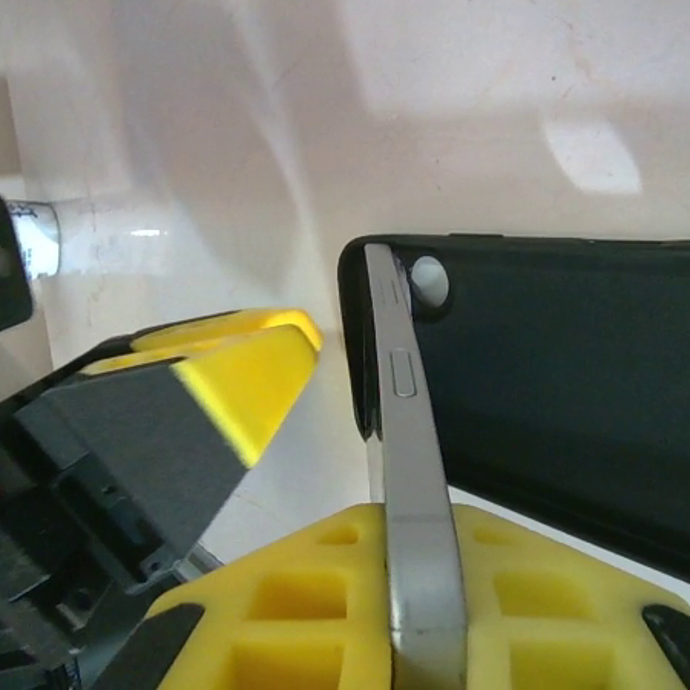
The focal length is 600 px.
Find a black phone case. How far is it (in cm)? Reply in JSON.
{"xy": [689, 405], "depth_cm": 12.5}
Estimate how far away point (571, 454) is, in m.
0.149
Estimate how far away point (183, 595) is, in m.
0.066
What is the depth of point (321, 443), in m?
0.249
